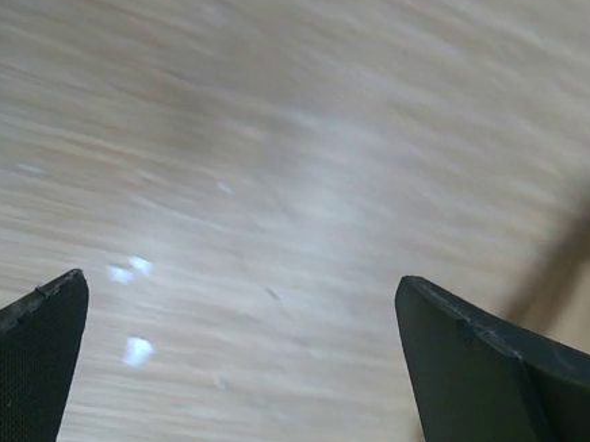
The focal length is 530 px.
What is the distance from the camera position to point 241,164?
0.766 ft

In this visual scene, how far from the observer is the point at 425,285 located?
14.0 cm

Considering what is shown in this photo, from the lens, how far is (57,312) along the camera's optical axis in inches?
4.87

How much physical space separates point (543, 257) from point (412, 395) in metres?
0.104

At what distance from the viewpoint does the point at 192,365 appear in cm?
25.8

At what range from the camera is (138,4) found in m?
0.202

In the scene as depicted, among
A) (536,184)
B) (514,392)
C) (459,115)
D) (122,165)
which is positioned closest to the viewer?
(514,392)

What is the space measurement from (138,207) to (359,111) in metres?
0.107

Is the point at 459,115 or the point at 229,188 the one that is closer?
the point at 229,188

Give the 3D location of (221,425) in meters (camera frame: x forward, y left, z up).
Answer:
(0.273, 0.038, -0.106)

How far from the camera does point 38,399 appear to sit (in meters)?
0.112

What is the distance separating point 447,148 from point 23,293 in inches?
8.09

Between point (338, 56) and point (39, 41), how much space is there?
12.1 centimetres

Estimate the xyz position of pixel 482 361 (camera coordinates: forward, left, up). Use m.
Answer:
(0.102, -0.035, -0.027)

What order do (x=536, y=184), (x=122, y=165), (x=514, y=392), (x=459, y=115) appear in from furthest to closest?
(x=536, y=184), (x=459, y=115), (x=122, y=165), (x=514, y=392)

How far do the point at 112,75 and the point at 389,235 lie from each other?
0.484 ft

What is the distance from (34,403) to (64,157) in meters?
0.127

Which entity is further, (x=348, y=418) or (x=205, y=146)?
(x=348, y=418)

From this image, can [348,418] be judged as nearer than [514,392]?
No

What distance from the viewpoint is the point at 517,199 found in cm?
28.0

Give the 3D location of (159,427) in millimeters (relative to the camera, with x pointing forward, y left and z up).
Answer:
(263, 69, -105)

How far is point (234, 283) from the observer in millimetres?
250

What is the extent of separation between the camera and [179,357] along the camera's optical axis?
25.4 cm
